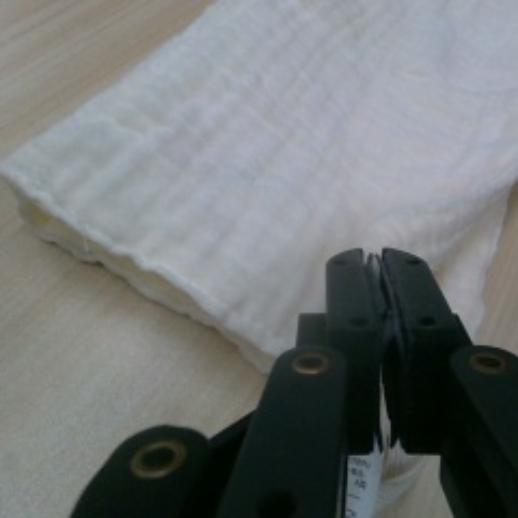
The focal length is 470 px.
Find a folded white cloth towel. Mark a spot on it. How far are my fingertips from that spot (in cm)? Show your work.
Where the fingertips would meet: at (370, 286), depth ≈ 11.2 cm
Folded white cloth towel: at (303, 162), depth ≈ 15.3 cm
Ahead = object depth - fingertip depth = 15.3 - 11.2 = 4.1 cm
Right of the fingertips ≈ -1.8 cm
Down from the fingertips ≈ -3.8 cm
Straight-line distance = √(ahead² + right² + down²) = √(4.1² + (-1.8)² + (-3.8)²) = 5.9 cm
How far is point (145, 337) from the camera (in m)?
0.118
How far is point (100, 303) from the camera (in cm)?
11.9
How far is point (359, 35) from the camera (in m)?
0.193
